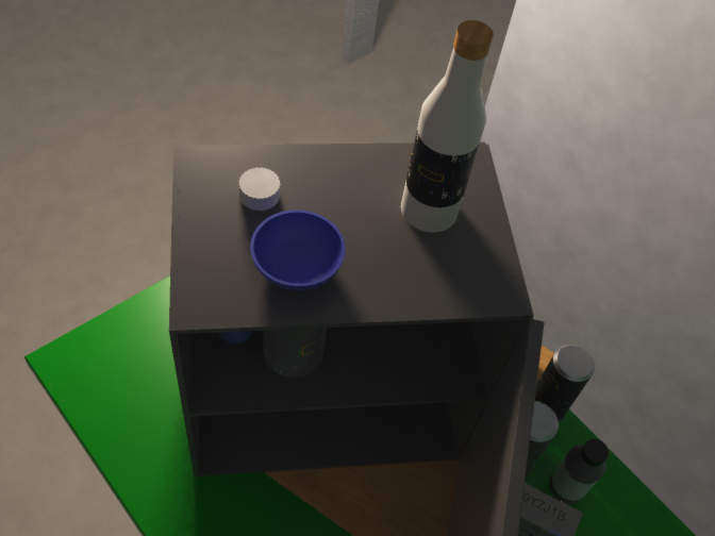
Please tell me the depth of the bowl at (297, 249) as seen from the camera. roughly 0.8 m
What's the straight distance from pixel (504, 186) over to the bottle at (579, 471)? roughly 0.7 m
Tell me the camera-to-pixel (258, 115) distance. roughly 2.6 m
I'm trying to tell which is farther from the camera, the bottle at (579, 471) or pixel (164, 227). pixel (164, 227)
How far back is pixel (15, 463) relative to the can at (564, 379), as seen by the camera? roughly 0.9 m
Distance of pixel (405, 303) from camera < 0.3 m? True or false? false
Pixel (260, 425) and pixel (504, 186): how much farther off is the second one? roughly 0.5 m
